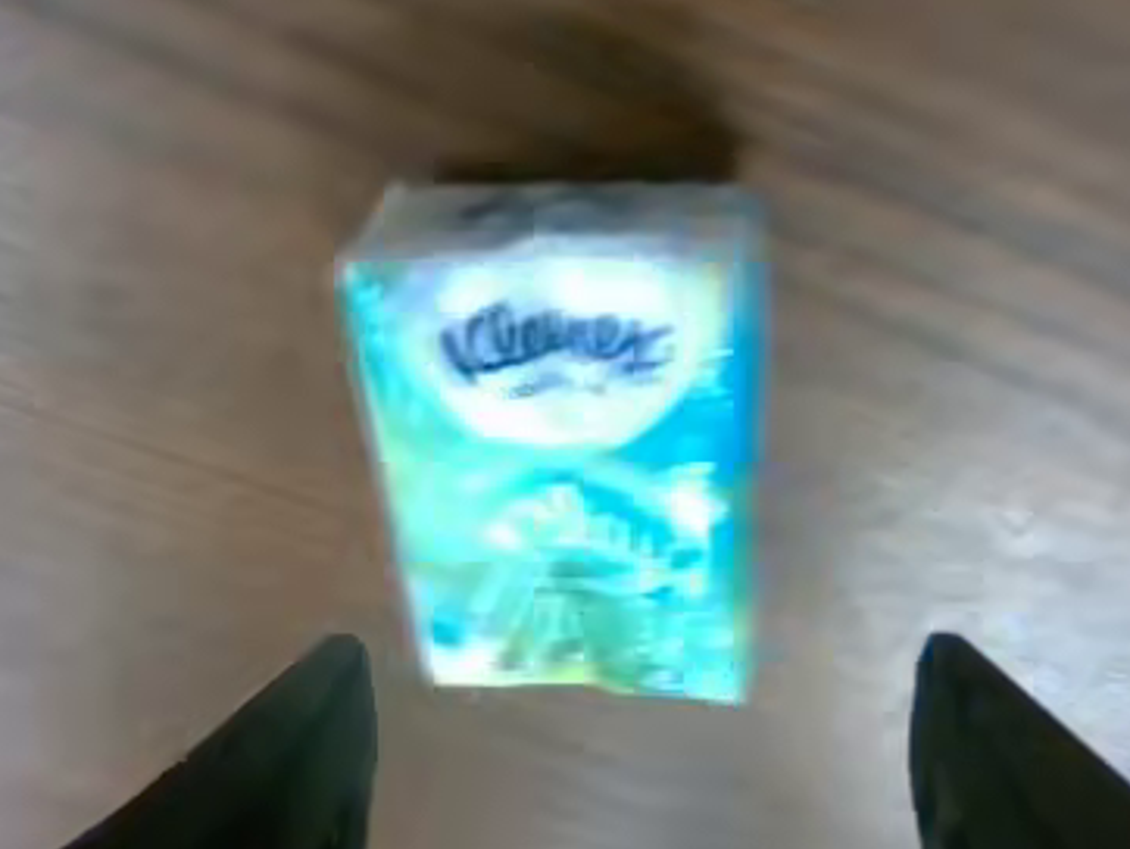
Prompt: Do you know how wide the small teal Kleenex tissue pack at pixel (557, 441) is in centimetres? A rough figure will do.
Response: about 5 centimetres

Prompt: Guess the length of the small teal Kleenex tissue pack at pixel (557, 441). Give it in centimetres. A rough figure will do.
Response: about 8 centimetres

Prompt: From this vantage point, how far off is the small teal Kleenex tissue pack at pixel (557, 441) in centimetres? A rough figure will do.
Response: about 14 centimetres

